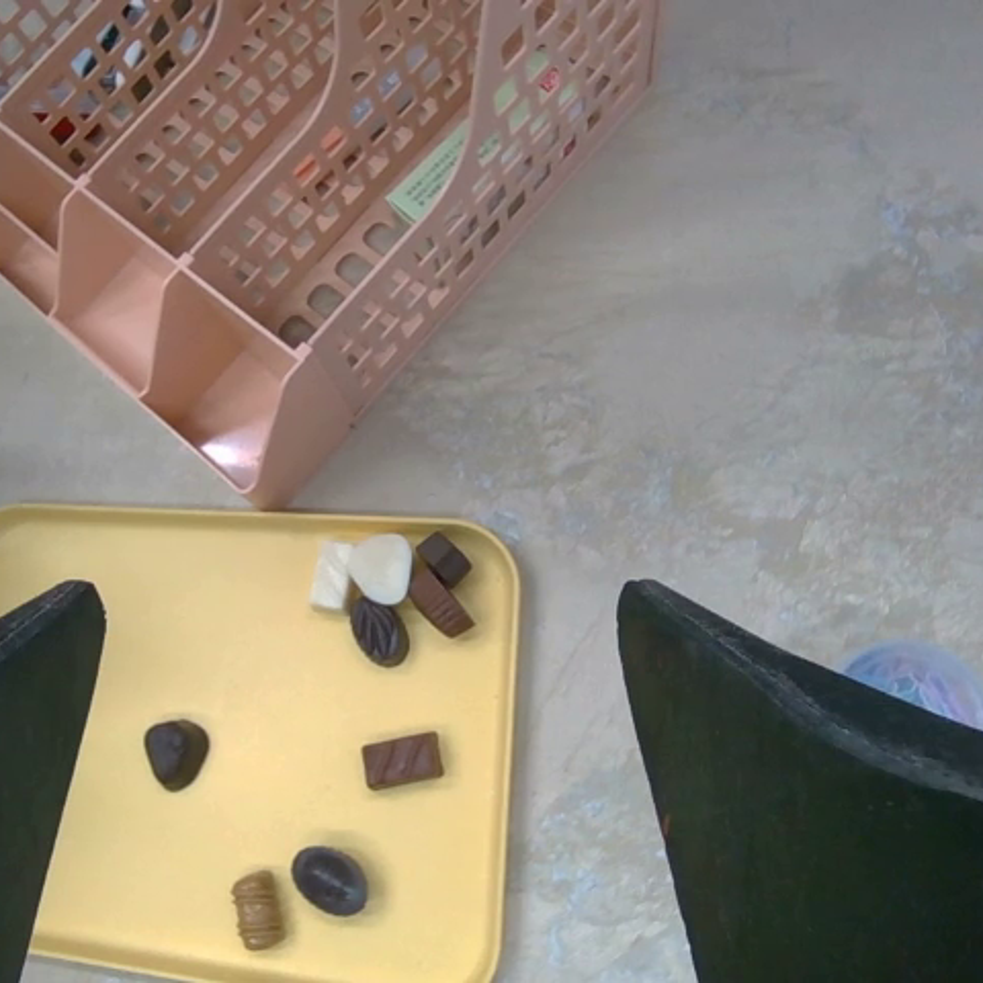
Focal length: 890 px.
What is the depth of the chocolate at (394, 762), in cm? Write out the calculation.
Real span: about 3.5 cm
Endpoints: (365, 769), (439, 753)
Span in pixels = sqrt((439 - 365)^2 + (769 - 753)^2) = 76 px
Depth = focal length * real span / span in pixels = 890 * 3.5 / 76 = 41.0 cm
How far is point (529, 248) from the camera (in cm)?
47.7
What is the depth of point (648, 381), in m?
0.44
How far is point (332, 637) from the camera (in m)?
0.44
